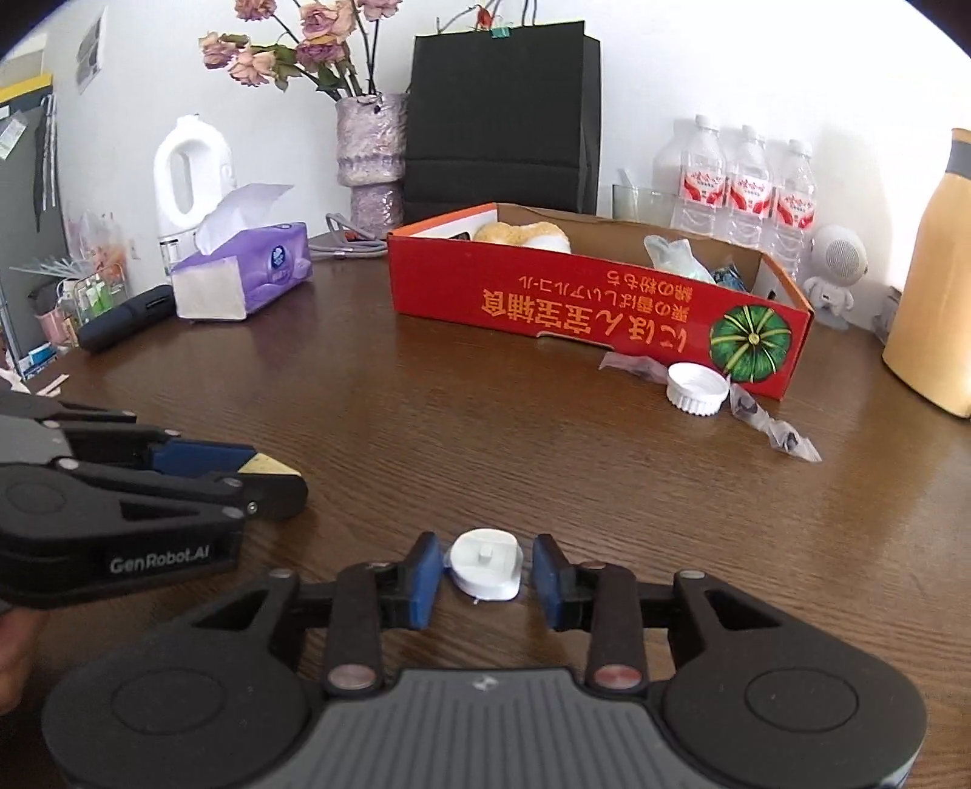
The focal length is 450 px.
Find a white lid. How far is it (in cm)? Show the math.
Position in the image: (483, 560)
Edge pixels: (484, 528), (484, 600)
Span in the image = 600 - 528 = 72 px
True span: about 2.6 cm
Depth = focal length * true span / span in the image = 450 * 2.6 / 72 = 16.2 cm
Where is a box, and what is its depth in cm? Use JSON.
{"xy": [601, 294], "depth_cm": 28.9}
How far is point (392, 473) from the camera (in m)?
0.210
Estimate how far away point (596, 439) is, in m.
0.235
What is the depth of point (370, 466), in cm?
21.4
